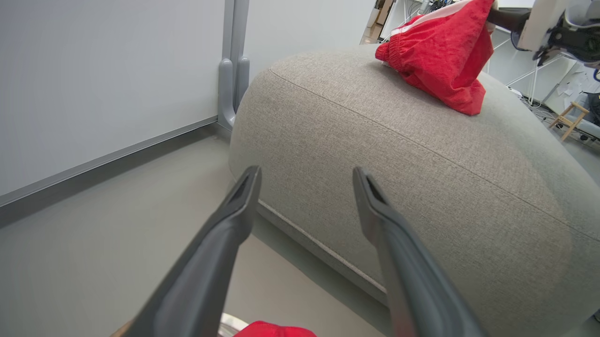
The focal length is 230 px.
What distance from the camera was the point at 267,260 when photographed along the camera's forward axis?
446 millimetres

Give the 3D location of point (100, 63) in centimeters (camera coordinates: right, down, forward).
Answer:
(-33.1, -16.0, 36.0)

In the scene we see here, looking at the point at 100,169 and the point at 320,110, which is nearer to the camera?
the point at 320,110

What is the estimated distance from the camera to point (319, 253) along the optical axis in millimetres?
398

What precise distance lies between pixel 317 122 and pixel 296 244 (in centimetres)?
29.9

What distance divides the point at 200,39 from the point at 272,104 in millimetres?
308

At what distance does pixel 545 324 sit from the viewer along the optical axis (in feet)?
0.794

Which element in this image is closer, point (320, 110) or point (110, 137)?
point (320, 110)

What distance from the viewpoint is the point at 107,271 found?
35.3 cm

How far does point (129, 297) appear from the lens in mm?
337

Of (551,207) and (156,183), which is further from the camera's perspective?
(156,183)

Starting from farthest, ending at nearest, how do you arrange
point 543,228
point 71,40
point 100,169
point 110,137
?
1. point 100,169
2. point 110,137
3. point 71,40
4. point 543,228

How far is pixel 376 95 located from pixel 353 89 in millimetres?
32

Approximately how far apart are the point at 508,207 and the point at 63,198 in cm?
71.5

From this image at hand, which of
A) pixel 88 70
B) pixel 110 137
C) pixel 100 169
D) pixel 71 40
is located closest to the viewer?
pixel 71 40

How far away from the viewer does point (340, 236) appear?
339 millimetres

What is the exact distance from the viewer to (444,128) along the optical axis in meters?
0.280

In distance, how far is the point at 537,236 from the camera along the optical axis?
0.751ft

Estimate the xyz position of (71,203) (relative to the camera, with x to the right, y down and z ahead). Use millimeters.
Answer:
(-447, 86, 422)

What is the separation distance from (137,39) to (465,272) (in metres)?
0.607

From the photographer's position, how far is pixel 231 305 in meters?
0.369

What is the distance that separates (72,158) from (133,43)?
0.235m

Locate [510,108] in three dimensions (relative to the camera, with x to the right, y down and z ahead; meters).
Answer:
(0.359, -0.089, 0.381)
